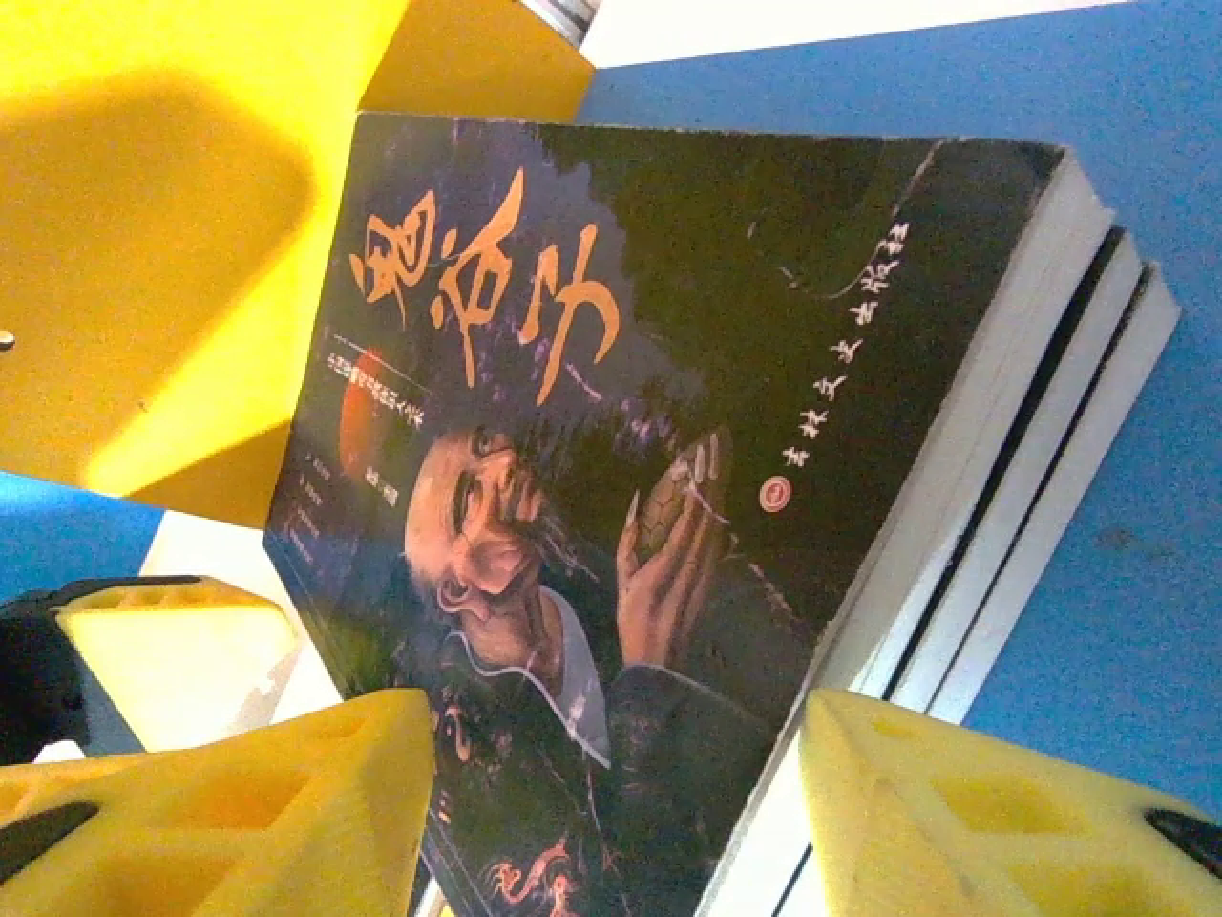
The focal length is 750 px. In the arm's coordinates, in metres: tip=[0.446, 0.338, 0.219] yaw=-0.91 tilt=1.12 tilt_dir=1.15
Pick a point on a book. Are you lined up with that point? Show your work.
Book: at (659, 405)
Spot straight below the gripper: (671, 733)
Gap right in the picture ≈ 0.003 m
Gap up in the picture ≈ 0.048 m
Picture right, in the arm's axes = (cos(yaw), sin(yaw)) = (cos(-0.91), sin(-0.91)) = (0.614, -0.790)
Picture up, in the arm's axes = (-sin(yaw), cos(yaw)) = (0.790, 0.614)
Move = gap right * picture right + gap up * picture up = 0.003 * (0.614, -0.790) + 0.048 * (0.790, 0.614) = (0.040, 0.027) m
Target = tip + move = (0.446, 0.338) + (0.040, 0.027) = (0.486, 0.365) m
Distance to move = sqrt(0.040^2 + 0.027^2) = 0.048 m
Lined up (within 0.02 m)? 0.048 >= 0.02, so no
